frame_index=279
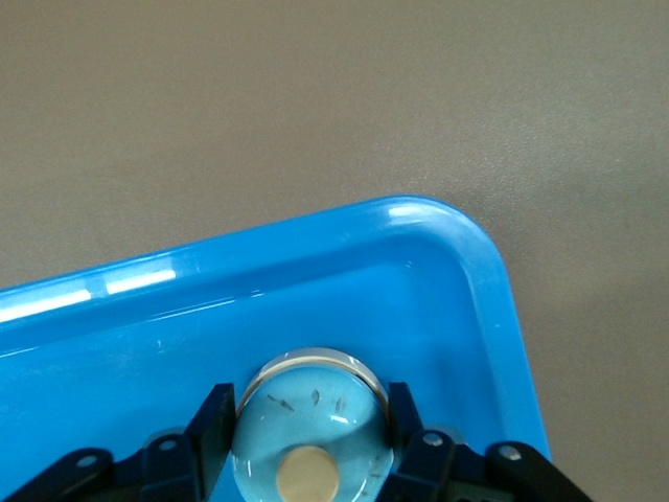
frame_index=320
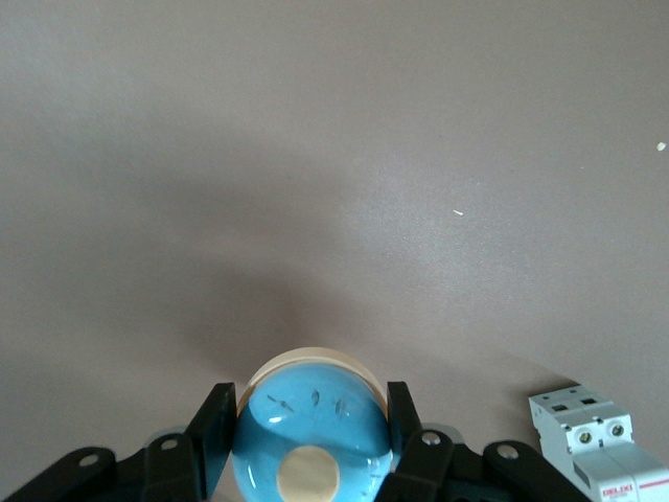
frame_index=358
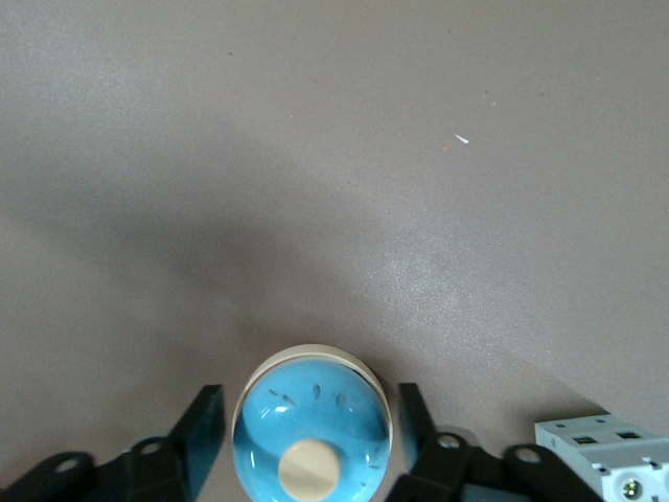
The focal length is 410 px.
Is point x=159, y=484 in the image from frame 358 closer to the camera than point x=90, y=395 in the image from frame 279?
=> Yes.
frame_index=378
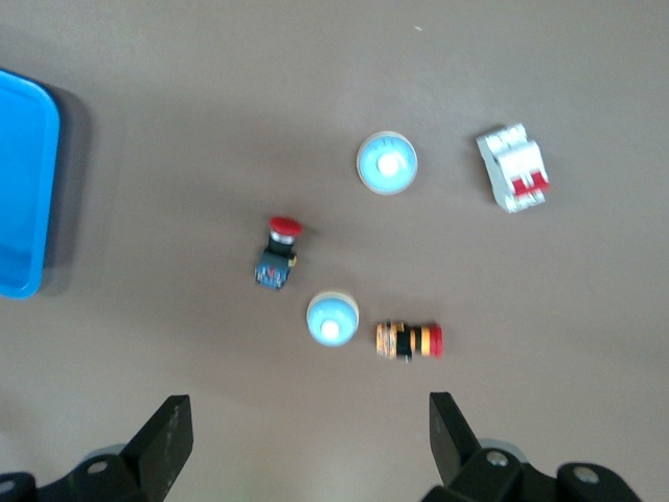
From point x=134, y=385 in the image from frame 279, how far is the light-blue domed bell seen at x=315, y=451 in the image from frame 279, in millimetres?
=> 89 millimetres.
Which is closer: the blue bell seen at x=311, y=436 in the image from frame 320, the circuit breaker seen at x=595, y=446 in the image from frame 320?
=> The blue bell.
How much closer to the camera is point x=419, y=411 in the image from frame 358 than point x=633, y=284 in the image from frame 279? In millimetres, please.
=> 39 millimetres.
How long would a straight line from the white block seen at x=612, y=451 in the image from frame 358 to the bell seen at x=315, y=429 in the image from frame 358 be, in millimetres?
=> 108 millimetres.
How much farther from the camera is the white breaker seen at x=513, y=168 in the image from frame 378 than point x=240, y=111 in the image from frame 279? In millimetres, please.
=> 200 millimetres.
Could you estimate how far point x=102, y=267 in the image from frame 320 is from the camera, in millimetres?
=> 246 millimetres.
